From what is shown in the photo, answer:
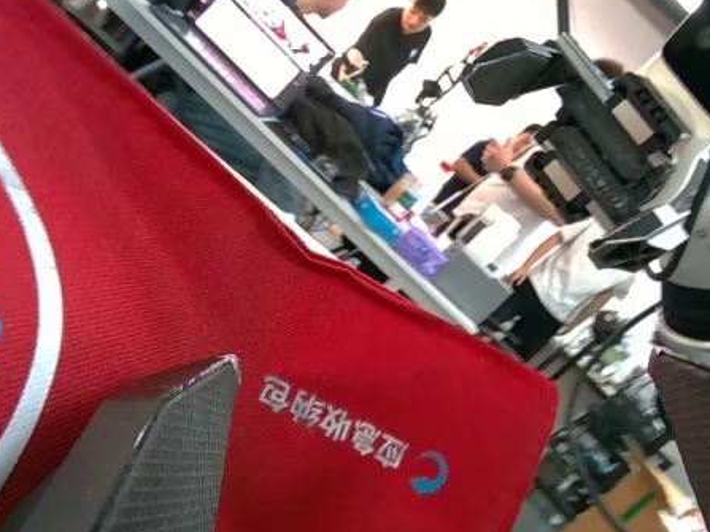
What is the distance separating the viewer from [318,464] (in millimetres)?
115

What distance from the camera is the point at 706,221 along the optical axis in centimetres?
31.7

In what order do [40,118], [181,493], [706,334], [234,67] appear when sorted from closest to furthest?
1. [181,493]
2. [40,118]
3. [706,334]
4. [234,67]

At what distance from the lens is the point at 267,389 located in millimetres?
115

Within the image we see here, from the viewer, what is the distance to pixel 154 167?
116mm

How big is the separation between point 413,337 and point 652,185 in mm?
169

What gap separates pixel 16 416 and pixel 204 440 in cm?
2.5

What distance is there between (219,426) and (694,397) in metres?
0.071

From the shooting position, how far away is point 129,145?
0.116 m

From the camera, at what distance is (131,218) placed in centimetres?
11.2

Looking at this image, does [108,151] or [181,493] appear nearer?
[181,493]

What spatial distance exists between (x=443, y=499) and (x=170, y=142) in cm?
8.7

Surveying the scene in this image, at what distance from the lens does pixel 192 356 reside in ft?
0.355

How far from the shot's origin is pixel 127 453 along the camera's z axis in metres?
0.066

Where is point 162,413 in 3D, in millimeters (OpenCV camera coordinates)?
(-23, 18, 74)

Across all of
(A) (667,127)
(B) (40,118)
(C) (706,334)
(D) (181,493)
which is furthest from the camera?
(C) (706,334)

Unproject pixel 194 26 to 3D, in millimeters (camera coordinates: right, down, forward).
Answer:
(-275, -411, 1119)

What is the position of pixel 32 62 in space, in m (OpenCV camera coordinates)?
(-0.055, -0.035, 0.112)

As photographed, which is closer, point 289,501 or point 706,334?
point 289,501

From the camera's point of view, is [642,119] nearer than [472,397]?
No

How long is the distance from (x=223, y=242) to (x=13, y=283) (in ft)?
0.118

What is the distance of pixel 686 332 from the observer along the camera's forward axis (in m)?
0.369
